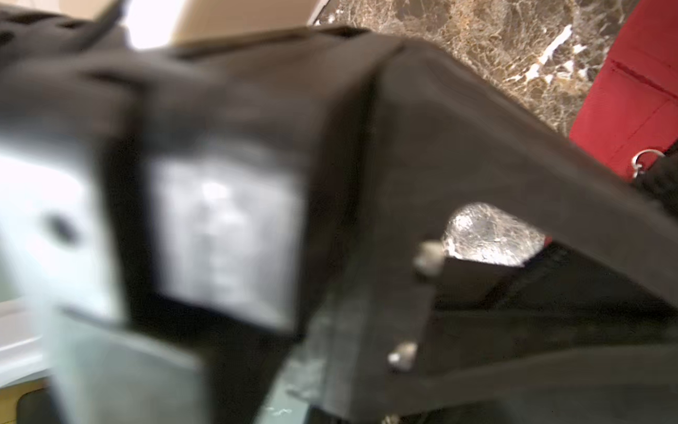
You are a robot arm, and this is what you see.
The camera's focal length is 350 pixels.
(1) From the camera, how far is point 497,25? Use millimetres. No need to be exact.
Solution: Roughly 268 millimeters.
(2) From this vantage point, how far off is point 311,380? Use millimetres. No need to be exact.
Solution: About 68 millimeters.
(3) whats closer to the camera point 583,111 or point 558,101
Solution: I'd say point 583,111.
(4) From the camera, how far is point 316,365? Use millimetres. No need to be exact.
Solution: Close to 66 millimeters.
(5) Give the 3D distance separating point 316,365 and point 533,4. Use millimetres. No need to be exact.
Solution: I get 288 millimeters.
